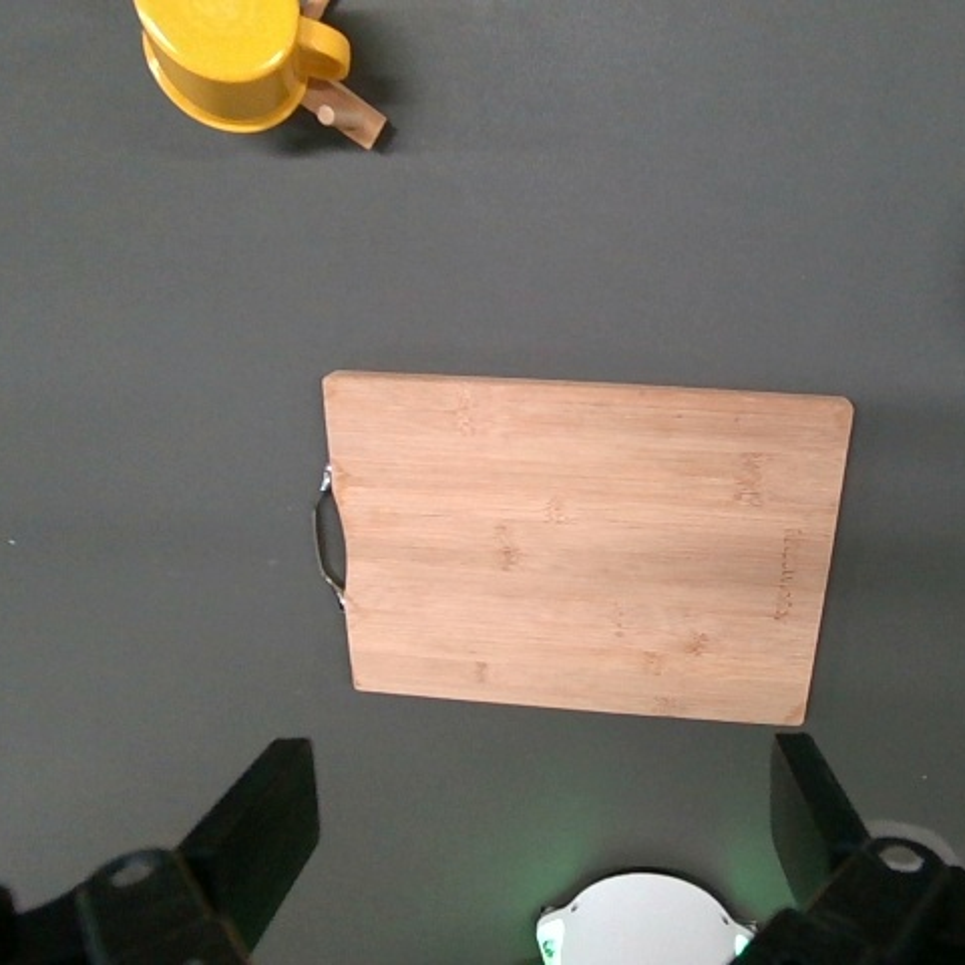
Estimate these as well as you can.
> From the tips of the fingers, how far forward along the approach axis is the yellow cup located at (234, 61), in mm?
202
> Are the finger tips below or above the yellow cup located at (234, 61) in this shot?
below
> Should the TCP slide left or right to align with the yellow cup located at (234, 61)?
left
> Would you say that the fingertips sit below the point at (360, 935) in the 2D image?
no
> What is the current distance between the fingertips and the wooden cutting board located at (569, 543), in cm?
35.6
